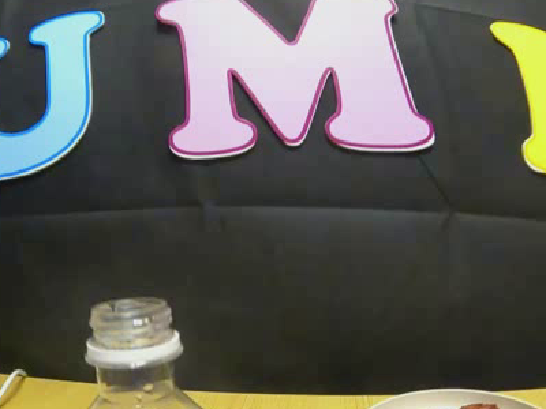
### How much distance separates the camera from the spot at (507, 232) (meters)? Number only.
0.527

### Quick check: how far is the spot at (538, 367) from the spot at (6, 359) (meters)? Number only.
0.789

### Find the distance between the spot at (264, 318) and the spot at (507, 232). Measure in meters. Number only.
0.343

